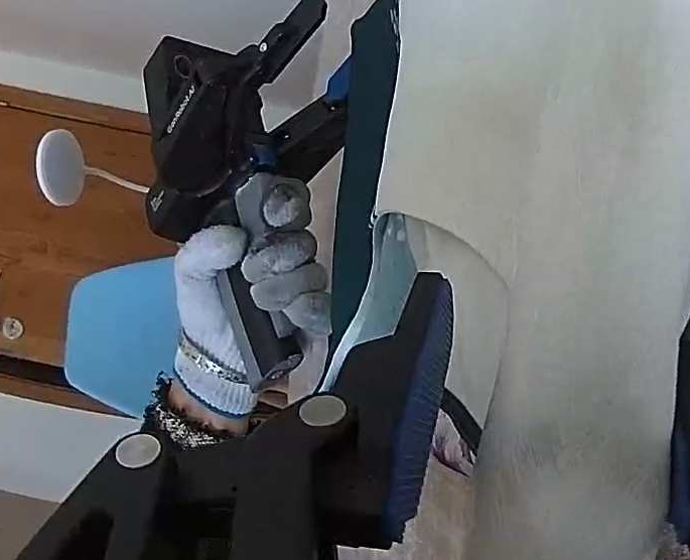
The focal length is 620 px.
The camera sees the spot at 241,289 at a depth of 38 centimetres.
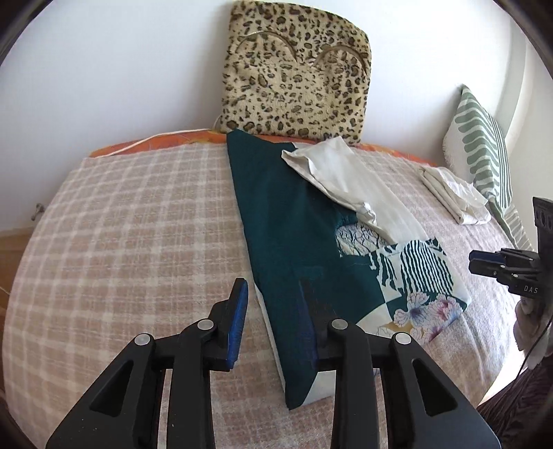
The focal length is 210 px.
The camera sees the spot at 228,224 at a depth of 24 centimetres.
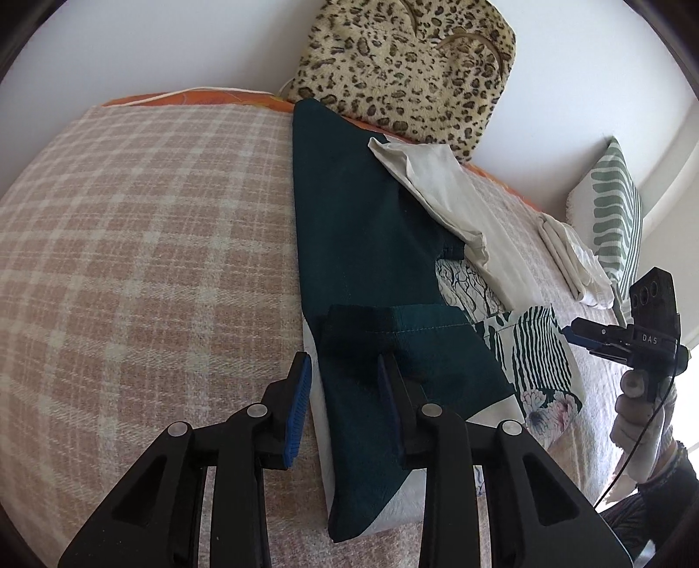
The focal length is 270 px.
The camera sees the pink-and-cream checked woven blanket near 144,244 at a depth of 13 centimetres.
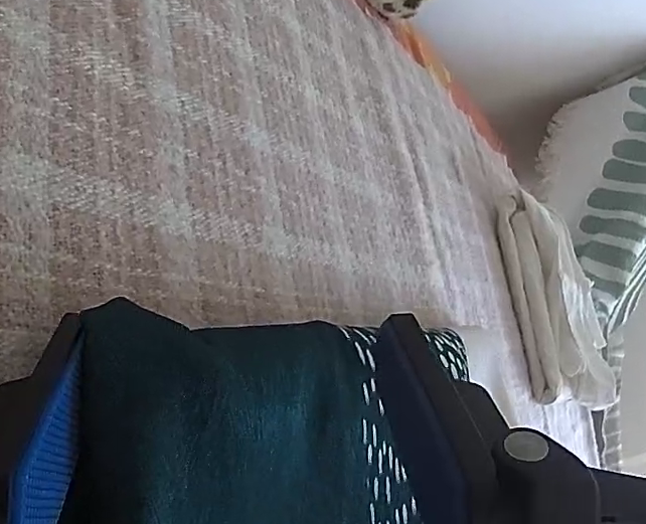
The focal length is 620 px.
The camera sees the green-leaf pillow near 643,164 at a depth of 85 centimetres.
